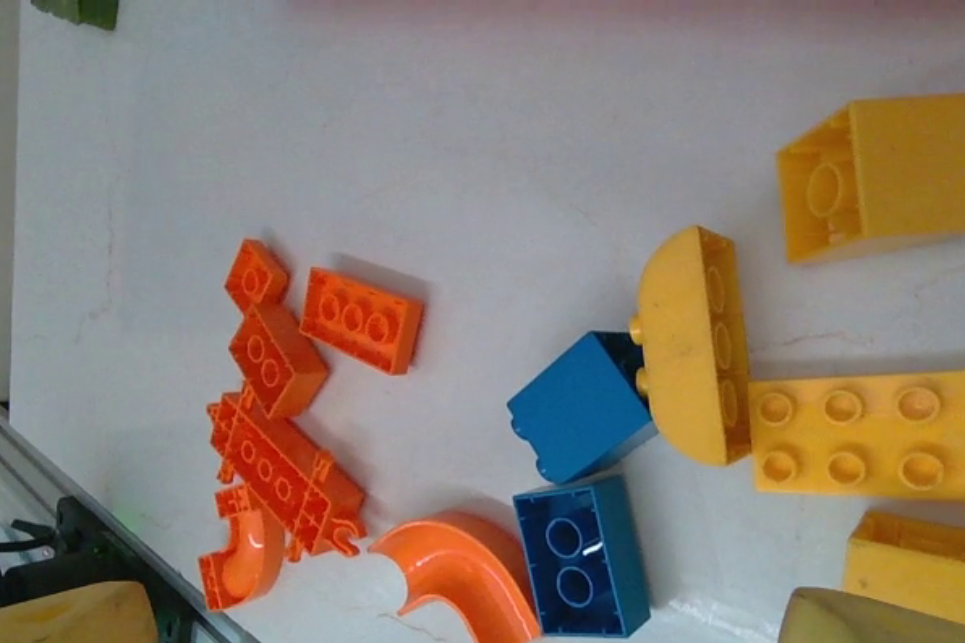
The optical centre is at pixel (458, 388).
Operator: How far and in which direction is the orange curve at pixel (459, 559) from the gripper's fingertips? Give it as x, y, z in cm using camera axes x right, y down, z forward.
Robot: (-0.1, 3.3, 15.5)
